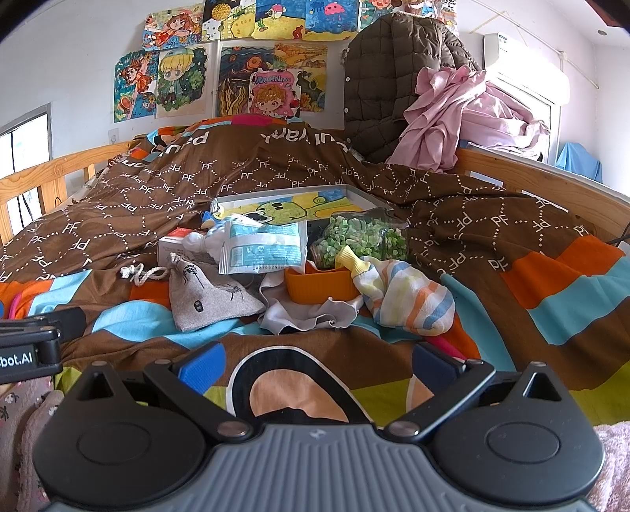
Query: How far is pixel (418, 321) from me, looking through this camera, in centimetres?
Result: 26.8 cm
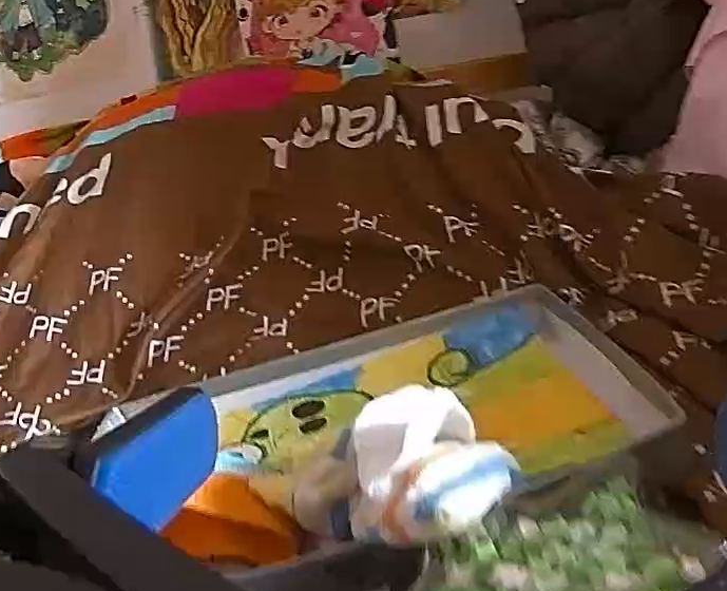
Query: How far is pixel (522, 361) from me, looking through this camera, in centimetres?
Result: 55.8 cm
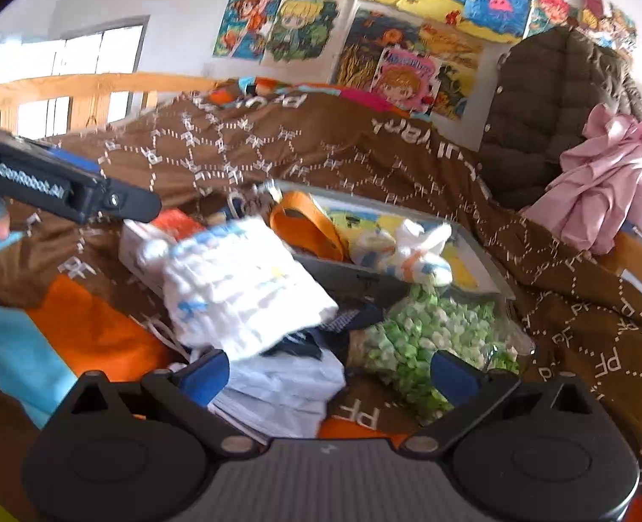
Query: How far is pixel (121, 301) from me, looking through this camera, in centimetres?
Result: 22.2 cm
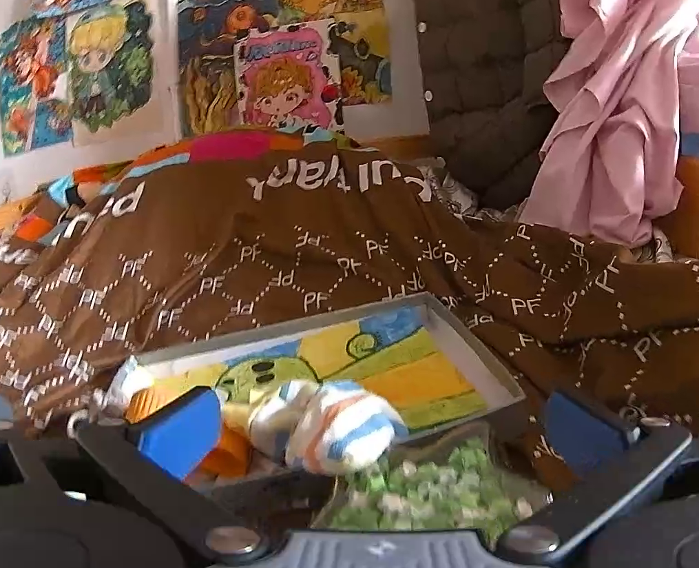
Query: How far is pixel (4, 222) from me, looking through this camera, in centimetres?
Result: 93.8 cm
